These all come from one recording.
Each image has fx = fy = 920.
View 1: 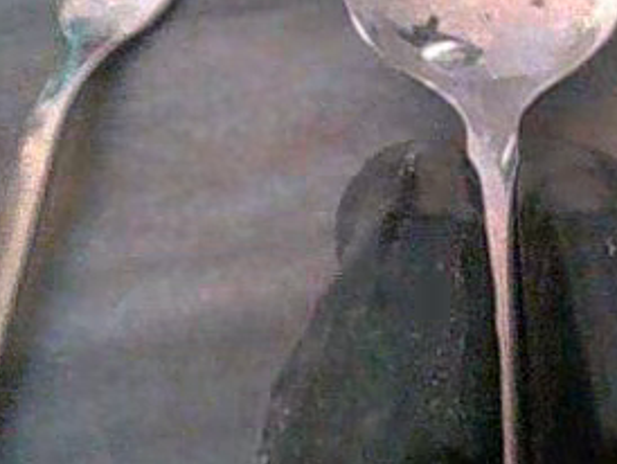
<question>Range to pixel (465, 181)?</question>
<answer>About 95 mm</answer>
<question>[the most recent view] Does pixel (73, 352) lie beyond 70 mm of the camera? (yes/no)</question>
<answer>Yes</answer>
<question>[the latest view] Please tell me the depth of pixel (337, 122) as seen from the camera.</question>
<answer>About 114 mm</answer>
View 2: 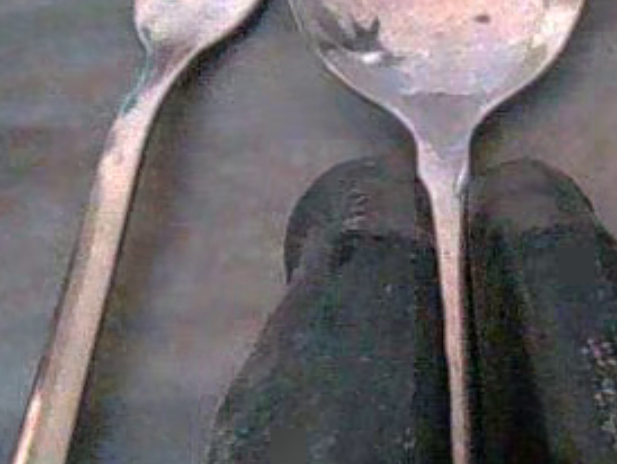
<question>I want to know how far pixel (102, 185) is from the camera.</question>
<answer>About 112 mm</answer>
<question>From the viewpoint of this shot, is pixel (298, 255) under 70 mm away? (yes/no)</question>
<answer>No</answer>
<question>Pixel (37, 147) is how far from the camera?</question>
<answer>About 121 mm</answer>
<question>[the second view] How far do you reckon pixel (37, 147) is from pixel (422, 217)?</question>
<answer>About 55 mm</answer>
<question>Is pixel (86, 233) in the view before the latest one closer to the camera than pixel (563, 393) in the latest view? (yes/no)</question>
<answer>No</answer>
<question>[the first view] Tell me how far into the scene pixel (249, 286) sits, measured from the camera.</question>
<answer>About 105 mm</answer>
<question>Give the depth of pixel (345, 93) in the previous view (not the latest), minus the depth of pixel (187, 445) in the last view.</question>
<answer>24 mm</answer>
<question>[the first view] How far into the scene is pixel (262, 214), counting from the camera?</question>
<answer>About 110 mm</answer>
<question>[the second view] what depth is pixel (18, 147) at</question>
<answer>About 122 mm</answer>
